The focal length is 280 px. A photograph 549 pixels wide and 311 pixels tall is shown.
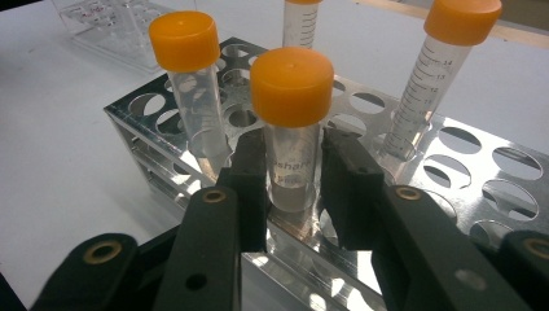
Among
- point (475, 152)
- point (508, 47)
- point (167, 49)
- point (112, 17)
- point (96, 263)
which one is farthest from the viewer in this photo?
point (508, 47)

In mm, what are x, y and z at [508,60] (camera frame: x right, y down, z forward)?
(268, -109, 321)

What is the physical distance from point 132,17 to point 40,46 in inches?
6.88

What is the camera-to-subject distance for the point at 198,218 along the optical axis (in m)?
0.064

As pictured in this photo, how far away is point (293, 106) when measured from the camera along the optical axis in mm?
62

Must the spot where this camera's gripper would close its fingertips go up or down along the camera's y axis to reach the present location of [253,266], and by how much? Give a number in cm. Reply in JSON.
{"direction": "down", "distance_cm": 6.0}

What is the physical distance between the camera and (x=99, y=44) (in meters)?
0.340

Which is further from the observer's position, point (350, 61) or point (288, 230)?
point (350, 61)

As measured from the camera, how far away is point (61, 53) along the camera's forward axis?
12.98 inches

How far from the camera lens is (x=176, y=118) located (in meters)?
0.144

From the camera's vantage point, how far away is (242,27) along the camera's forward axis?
1.233 ft

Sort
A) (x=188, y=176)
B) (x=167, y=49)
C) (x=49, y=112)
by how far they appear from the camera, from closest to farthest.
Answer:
(x=167, y=49), (x=188, y=176), (x=49, y=112)

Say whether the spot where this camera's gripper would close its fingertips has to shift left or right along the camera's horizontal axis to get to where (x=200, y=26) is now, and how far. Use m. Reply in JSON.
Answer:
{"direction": "left", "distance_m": 0.031}

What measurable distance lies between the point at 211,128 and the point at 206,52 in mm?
33

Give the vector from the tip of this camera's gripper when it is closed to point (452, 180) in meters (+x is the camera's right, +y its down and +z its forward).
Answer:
(0.064, 0.004, 0.002)

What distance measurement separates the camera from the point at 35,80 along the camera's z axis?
0.293 metres

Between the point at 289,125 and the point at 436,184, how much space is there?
0.084m

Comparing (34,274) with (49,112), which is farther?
(49,112)

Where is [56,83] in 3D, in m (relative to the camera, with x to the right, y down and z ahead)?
(-0.227, -0.075, 0.290)

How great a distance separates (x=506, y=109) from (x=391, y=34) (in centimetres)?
16.6

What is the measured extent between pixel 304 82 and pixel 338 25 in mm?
367

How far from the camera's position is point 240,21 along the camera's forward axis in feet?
1.279

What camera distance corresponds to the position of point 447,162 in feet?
0.411

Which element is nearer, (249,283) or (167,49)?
(167,49)

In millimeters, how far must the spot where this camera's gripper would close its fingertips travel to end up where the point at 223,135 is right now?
35

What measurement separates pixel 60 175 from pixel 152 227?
92 mm

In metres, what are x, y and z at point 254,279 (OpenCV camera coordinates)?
(-0.012, 0.072, 0.164)
